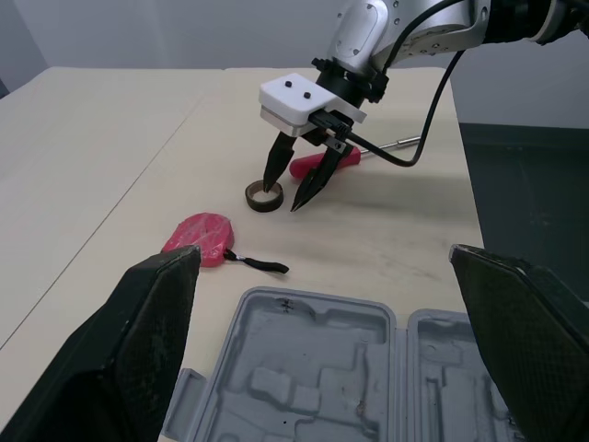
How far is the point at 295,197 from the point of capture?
36.9 centimetres

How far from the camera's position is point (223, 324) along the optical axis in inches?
11.33

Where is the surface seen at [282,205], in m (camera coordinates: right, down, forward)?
(-0.015, -0.018, 0.390)

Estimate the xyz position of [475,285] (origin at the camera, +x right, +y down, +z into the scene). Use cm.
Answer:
(4.4, 1.6, 9.0)

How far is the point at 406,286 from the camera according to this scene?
305 millimetres

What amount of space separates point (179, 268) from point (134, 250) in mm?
307

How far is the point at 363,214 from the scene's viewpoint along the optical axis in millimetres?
371

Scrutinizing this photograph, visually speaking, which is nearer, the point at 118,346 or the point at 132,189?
the point at 118,346

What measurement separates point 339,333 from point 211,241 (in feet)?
0.48

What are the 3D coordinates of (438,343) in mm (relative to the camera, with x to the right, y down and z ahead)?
(101, 86, 259)

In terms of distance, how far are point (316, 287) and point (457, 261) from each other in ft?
0.70

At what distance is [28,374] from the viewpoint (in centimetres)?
27.5

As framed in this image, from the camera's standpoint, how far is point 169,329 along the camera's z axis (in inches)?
2.98

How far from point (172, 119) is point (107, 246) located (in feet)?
0.86

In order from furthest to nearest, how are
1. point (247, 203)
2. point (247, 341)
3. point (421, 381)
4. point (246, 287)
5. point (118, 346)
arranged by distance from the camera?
point (247, 203)
point (246, 287)
point (247, 341)
point (421, 381)
point (118, 346)

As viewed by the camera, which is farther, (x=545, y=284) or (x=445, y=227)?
(x=445, y=227)

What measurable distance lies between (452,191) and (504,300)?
1.099ft

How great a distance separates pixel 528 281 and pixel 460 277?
2.9cm

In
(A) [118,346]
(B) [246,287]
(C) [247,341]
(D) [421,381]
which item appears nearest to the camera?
(A) [118,346]

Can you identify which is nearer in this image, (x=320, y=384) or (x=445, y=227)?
(x=320, y=384)

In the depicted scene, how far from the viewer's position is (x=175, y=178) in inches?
17.43

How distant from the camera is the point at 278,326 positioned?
27.9cm

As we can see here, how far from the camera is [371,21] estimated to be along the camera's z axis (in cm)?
28.8
